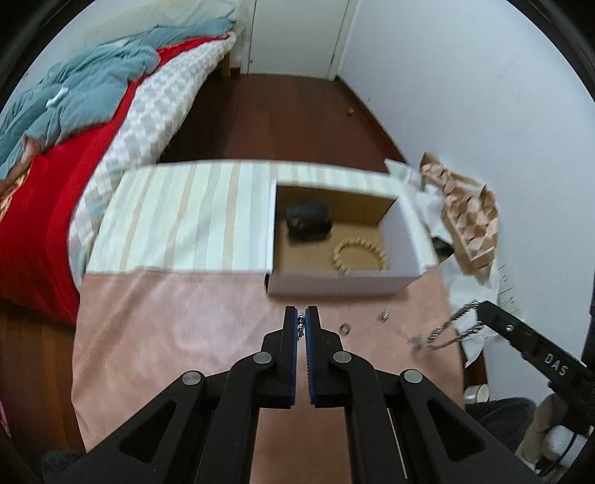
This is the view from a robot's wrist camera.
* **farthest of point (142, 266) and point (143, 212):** point (143, 212)
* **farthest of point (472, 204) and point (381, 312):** point (472, 204)
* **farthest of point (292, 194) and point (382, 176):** point (382, 176)
